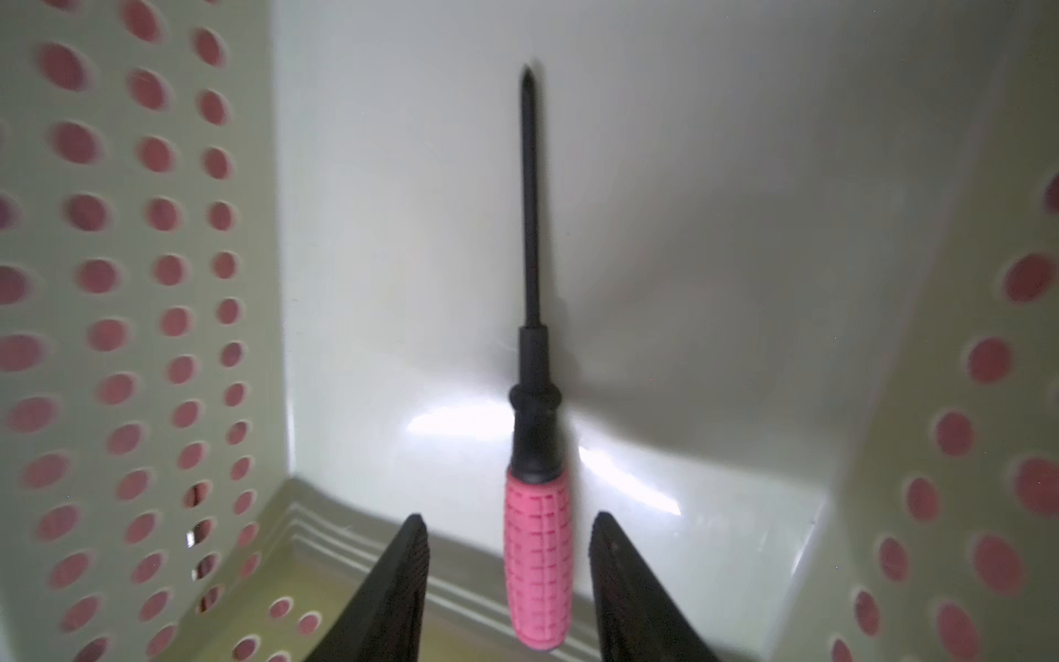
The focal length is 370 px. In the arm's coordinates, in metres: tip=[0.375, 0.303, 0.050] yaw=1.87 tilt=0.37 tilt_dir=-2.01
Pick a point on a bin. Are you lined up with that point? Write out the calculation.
Bin: at (402, 228)
Going straight down, the gripper lands at: (534, 493)
Offset right in the picture ≈ -0.048 m
Offset up in the picture ≈ 0.073 m
Picture right, in the arm's axes = (cos(yaw), sin(yaw)) = (cos(1.87), sin(1.87)) = (-0.295, 0.956)
Picture up, in the arm's axes = (-sin(yaw), cos(yaw)) = (-0.956, -0.295)
Move = offset right · picture right + offset up · picture up = -0.048 · (-0.295, 0.956) + 0.073 · (-0.956, -0.295) = (-0.056, -0.067) m
Goal = tip + move = (0.375, 0.303) + (-0.056, -0.067) = (0.319, 0.236) m
Distance to move = √((-0.056)² + (-0.067)²) = 0.087 m
Lined up (within 0.02 m)? 0.087 ≥ 0.02, so no
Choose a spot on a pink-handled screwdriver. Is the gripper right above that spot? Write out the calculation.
Pink-handled screwdriver: at (535, 544)
Going straight down, the gripper lands at: (534, 493)
Offset right in the picture ≈ 0.001 m
Offset up in the picture ≈ -0.015 m
Picture right, in the arm's axes = (cos(yaw), sin(yaw)) = (cos(1.87), sin(1.87)) = (-0.295, 0.956)
Picture up, in the arm's axes = (-sin(yaw), cos(yaw)) = (-0.956, -0.295)
Move = offset right · picture right + offset up · picture up = 0.001 · (-0.295, 0.956) + (-0.015) · (-0.956, -0.295) = (0.014, 0.005) m
Goal = tip + move = (0.375, 0.303) + (0.014, 0.005) = (0.389, 0.308) m
Distance to move = √(0.014² + 0.005²) = 0.015 m
Lined up (within 0.02 m)? 0.015 < 0.02, so yes
